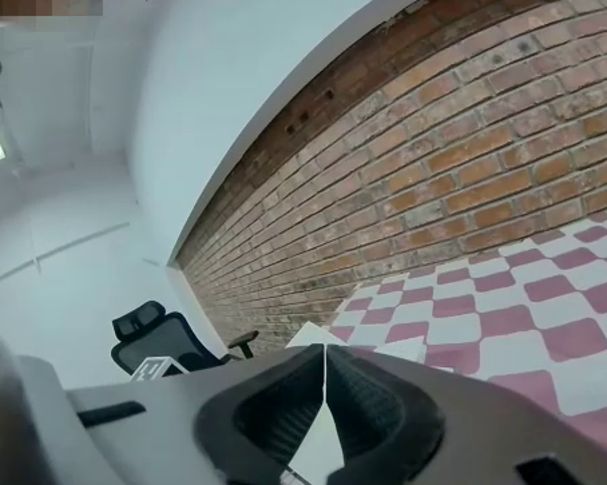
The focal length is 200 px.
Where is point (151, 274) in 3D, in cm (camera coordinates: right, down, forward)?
(-184.6, 38.1, 216.8)

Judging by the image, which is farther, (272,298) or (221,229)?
(221,229)

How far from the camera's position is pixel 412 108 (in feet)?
1.410

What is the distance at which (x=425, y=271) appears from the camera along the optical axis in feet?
1.712

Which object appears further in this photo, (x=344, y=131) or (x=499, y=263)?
(x=344, y=131)

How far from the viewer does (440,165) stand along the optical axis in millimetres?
437

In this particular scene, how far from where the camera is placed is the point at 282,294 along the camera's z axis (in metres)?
1.070

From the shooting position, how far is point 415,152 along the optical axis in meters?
0.468

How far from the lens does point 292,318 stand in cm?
110.1

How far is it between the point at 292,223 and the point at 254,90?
0.517 metres

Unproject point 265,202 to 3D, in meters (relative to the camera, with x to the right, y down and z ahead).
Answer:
(-0.175, -0.183, 0.912)

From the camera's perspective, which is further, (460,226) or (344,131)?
(344,131)

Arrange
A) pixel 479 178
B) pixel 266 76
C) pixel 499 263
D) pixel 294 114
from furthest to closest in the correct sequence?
1. pixel 294 114
2. pixel 266 76
3. pixel 479 178
4. pixel 499 263

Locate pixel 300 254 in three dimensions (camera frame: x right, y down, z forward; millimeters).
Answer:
(-15, 53, 879)

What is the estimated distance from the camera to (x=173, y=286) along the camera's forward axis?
2.261 metres

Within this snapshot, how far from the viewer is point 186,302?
90.30 inches

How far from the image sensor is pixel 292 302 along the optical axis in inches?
41.06

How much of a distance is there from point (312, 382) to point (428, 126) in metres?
0.590

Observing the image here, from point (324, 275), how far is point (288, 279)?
23.8cm

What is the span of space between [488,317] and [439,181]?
0.360m

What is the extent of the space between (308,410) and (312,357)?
0.090ft

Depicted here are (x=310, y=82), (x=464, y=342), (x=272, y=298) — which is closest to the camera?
(x=464, y=342)

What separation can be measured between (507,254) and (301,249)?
28.23 inches
